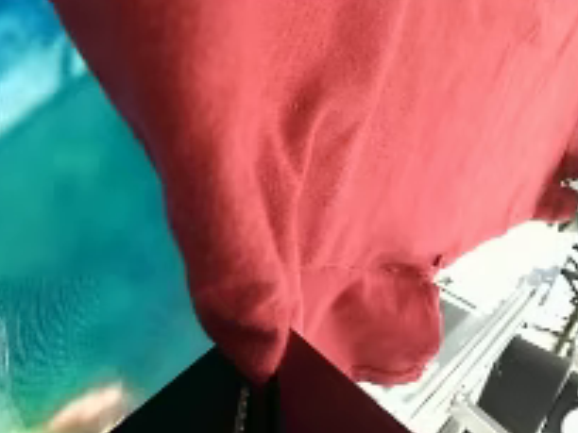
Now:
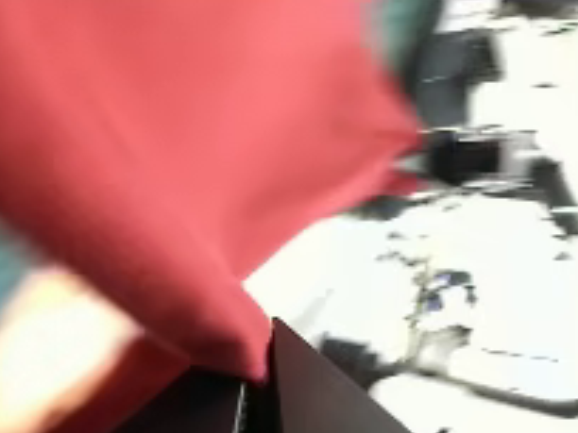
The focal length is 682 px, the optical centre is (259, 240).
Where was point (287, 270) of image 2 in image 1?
[510, 258]
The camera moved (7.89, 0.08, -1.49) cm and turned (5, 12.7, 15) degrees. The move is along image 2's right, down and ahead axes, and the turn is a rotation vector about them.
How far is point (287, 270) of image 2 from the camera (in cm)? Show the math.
Match in image 1: (510, 258)
Lens distortion: small
Corrected for the turn = (510, 258) rotated by (-5, -12.7, -15) degrees = (355, 272)
Shift in x = 355 − 287 = 68 px
Pixels from centre = 355 − 259 = 96 px
Depth = (focal length × move right − pixels from centre × move ahead) / shift = (682 × 7.89 − 96 × (-1.49)) / 68 = (5380.98 − (-143.04)) / 68 = 5524.02 / 68 = 81.2 cm
